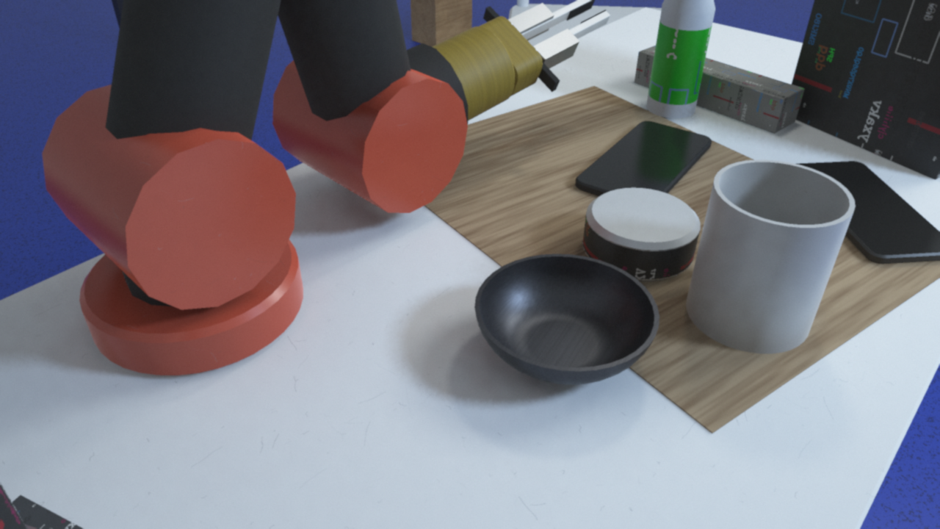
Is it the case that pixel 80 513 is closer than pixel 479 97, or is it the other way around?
pixel 80 513

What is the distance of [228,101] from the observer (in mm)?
417

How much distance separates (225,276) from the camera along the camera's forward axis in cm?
44.6

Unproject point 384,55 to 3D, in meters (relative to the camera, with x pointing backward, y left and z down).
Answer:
(-0.509, 0.060, -0.145)

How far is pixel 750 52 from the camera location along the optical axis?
3.064ft

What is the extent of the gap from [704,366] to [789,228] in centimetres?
10.3

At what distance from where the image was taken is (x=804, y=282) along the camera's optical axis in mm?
446

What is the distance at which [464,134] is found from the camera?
0.592 m

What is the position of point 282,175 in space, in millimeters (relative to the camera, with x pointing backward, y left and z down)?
(-444, 114, -54)

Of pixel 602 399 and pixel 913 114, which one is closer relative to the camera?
pixel 602 399

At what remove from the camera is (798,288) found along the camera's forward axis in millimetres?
448

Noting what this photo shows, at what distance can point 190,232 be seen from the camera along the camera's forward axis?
1.362ft

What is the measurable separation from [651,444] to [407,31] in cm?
283.2

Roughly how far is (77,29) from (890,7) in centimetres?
317.4

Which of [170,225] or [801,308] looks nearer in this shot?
[170,225]

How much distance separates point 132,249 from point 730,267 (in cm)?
35.0

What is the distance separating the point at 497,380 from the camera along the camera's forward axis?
1.509 ft
